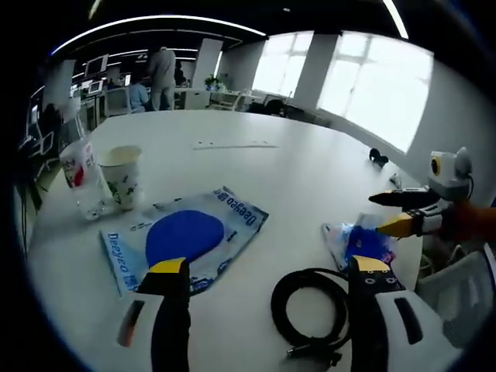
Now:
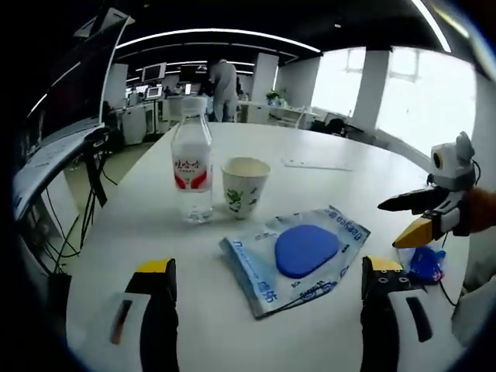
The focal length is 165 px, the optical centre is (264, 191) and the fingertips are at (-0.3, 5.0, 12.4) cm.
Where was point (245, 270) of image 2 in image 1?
[112, 264]
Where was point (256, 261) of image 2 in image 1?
[129, 254]
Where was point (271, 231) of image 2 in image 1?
[148, 220]
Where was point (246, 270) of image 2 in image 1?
[113, 263]
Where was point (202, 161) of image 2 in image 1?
[77, 158]
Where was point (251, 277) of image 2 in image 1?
[117, 271]
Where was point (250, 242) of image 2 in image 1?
[125, 233]
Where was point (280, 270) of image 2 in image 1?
[149, 264]
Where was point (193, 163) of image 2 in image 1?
[71, 161]
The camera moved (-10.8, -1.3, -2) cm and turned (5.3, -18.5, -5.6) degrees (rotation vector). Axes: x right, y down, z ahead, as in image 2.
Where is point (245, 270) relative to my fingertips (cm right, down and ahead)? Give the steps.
Same point in image 1: (112, 264)
Lens distortion: too large to triangulate
Depth by eye ~ 16.6 cm
Right of the camera ~ -2.0 cm
Down from the camera ~ 8.8 cm
From the fingertips = (right, down, depth) - fingertips = (-2.0, 8.8, 16.6) - (-0.3, 5.0, 12.4) = (-1.7, 3.8, 4.2) cm
Is that point where the fingertips would close? no
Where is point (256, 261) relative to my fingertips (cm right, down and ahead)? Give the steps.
Same point in image 1: (129, 254)
Lens distortion: too large to triangulate
Depth by eye ~ 18.9 cm
Right of the camera ~ -0.9 cm
Down from the camera ~ 8.6 cm
From the fingertips = (right, down, depth) - fingertips = (-0.9, 8.6, 18.9) - (-0.3, 5.0, 12.4) = (-0.6, 3.6, 6.5) cm
Is that point where the fingertips would close? no
